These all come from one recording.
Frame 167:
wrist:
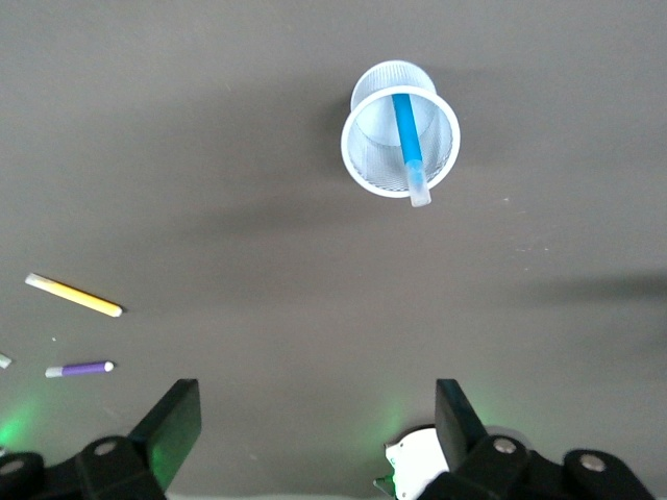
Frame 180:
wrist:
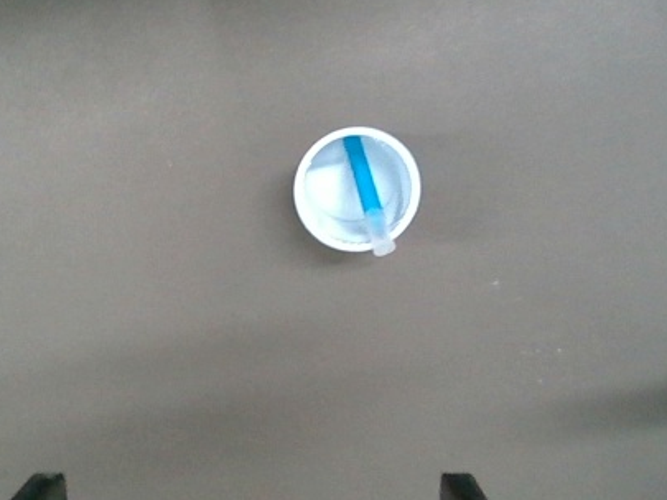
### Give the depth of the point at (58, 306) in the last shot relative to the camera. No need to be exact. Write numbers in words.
Fifty-nine centimetres

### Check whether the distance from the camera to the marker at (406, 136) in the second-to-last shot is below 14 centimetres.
No

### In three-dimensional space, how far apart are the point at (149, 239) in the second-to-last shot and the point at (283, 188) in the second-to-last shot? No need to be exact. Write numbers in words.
Twenty centimetres

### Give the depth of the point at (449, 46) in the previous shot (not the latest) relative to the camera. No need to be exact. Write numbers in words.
Thirty-five centimetres

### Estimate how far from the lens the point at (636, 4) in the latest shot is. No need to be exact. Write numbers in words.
Fifty-four centimetres

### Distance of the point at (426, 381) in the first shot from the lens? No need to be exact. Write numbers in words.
Sixty-three centimetres

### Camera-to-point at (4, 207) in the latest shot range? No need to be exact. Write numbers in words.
Fifty-eight centimetres

